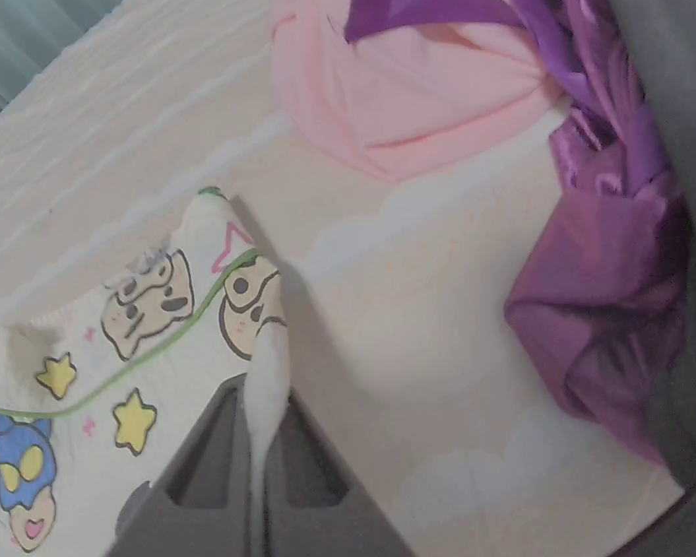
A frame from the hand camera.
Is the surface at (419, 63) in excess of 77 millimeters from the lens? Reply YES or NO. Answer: YES
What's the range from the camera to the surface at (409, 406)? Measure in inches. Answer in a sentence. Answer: Looking through the camera, the surface at (409, 406) is about 4 inches away.
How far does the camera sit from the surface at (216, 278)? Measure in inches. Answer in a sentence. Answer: The estimated depth of the surface at (216, 278) from the camera is 4 inches.
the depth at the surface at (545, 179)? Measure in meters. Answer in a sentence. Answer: The depth of the surface at (545, 179) is 0.10 meters.
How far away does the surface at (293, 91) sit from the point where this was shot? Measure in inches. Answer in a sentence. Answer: Looking through the camera, the surface at (293, 91) is about 5 inches away.
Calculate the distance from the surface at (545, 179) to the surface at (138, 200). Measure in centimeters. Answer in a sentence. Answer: The straight-line distance between the surface at (545, 179) and the surface at (138, 200) is 18 centimeters.
